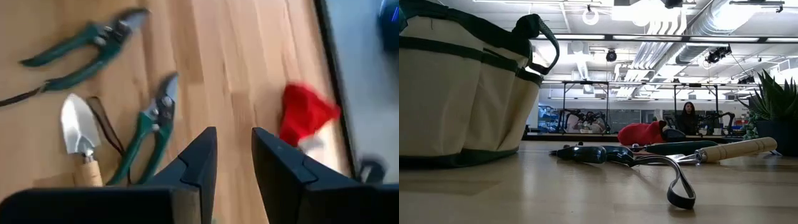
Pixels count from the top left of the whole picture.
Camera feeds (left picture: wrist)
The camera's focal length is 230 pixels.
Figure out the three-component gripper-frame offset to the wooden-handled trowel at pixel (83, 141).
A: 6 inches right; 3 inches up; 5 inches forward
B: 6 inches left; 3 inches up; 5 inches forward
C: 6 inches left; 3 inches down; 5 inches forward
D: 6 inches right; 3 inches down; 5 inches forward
C

